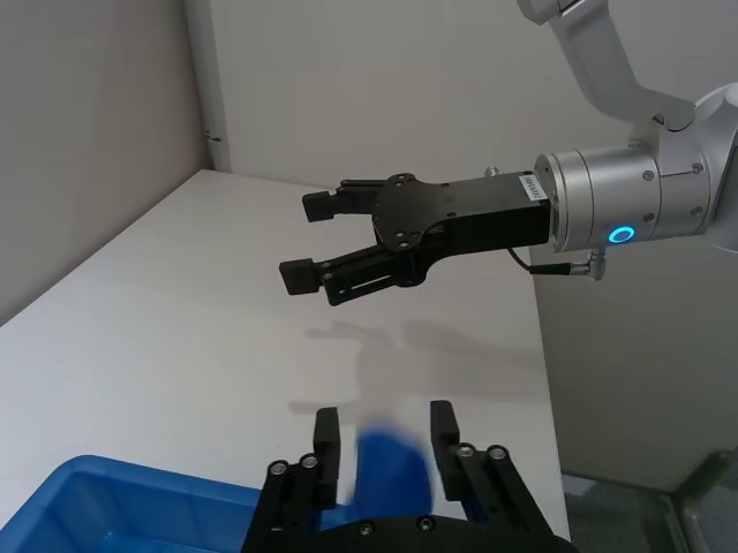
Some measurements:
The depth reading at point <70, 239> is 485 mm.
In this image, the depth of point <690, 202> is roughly 227 mm.
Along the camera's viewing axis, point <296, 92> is 607 mm out.
